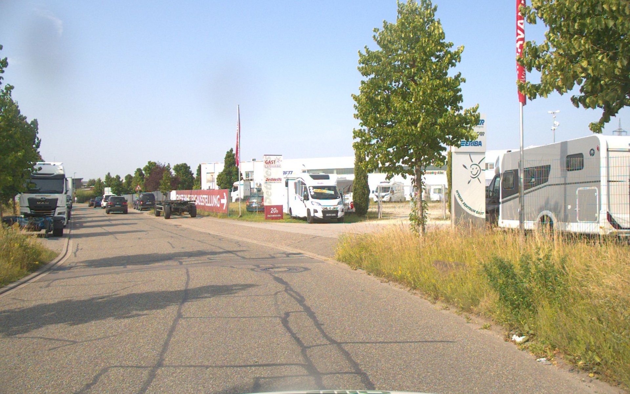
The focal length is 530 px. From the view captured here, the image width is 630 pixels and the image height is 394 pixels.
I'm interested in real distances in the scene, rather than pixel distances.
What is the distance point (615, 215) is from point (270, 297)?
9.48 meters

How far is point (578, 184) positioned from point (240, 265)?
909cm

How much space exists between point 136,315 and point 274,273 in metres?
4.02

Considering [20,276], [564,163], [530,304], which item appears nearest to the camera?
[530,304]

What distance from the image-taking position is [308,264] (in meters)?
12.5

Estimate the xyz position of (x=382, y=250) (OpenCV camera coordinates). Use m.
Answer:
(1.31, 1.14, 11.17)

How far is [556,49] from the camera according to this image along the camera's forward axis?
519 centimetres

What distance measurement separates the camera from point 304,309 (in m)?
7.48

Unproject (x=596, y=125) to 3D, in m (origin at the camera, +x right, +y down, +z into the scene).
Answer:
(2.57, -0.61, 4.92)

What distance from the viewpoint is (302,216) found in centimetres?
3141

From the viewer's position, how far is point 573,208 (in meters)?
14.4

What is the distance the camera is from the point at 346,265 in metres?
12.4

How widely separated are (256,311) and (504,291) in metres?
3.24

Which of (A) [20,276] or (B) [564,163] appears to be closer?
(A) [20,276]

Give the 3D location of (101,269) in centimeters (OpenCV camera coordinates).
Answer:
(-525, 173, 1270)

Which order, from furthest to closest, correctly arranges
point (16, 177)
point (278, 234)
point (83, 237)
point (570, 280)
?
1. point (83, 237)
2. point (278, 234)
3. point (16, 177)
4. point (570, 280)

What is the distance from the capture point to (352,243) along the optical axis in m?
12.9

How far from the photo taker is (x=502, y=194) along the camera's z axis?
18.0m

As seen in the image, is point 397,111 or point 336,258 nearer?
point 397,111

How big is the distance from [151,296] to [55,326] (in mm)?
1860

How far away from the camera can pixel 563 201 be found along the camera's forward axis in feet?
48.7

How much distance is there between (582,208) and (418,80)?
21.4 feet

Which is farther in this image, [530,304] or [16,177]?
[16,177]
